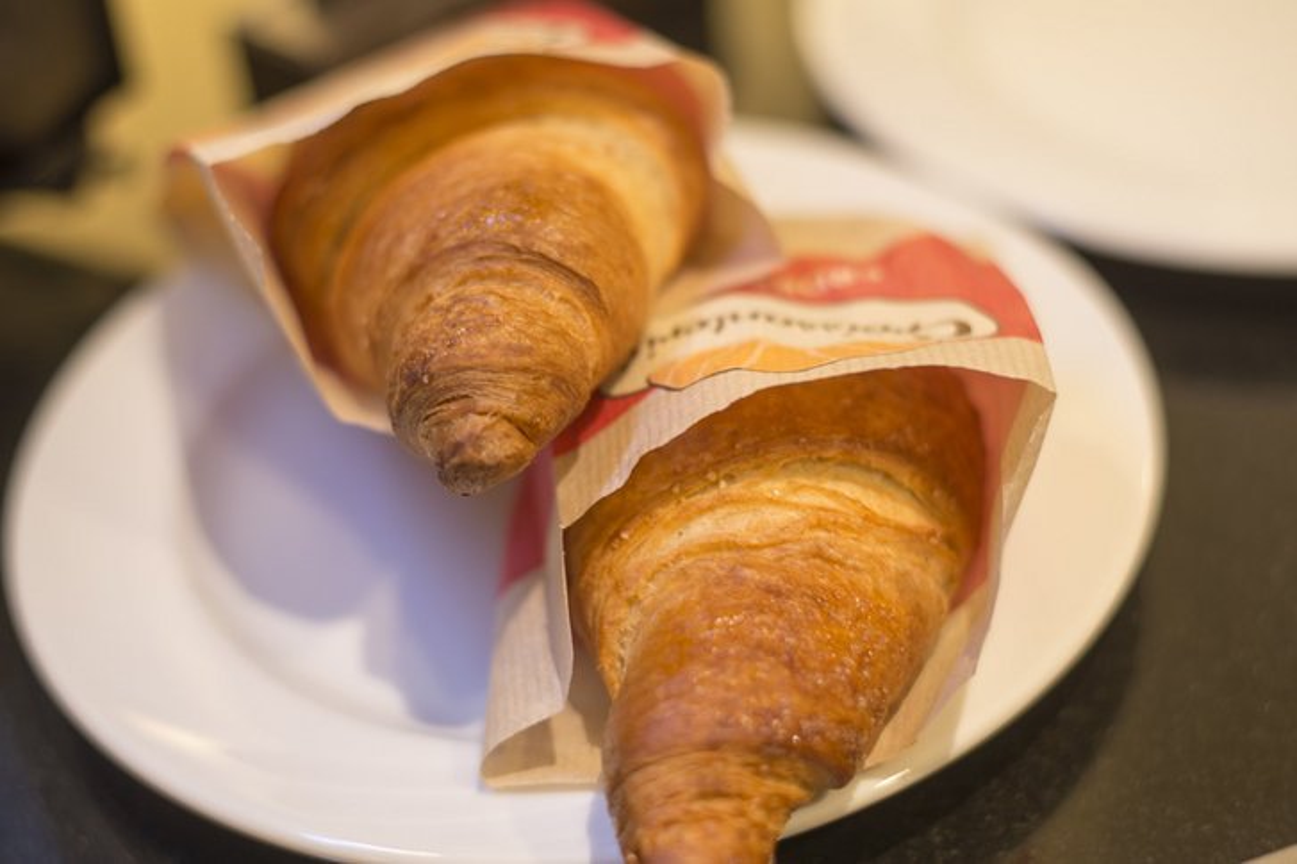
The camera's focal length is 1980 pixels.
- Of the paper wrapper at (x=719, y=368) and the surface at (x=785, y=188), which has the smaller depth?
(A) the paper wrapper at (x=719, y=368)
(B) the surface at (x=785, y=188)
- (A) the paper wrapper at (x=719, y=368)
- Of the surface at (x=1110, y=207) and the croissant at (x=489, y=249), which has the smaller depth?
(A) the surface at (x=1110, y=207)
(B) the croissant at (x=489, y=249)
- (B) the croissant at (x=489, y=249)
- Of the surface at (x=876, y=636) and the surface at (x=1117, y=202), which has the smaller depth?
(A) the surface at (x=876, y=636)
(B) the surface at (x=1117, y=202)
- (A) the surface at (x=876, y=636)
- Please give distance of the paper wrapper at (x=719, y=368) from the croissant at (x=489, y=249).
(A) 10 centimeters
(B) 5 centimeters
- (B) 5 centimeters
